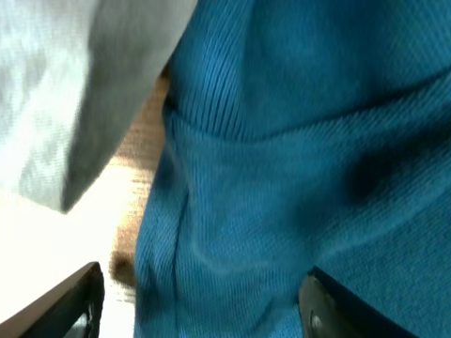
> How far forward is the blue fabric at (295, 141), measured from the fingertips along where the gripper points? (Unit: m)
Around 0.011 m to go.
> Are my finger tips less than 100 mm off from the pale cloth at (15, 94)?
Yes.
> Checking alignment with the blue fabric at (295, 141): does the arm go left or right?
Going by the photo, right.
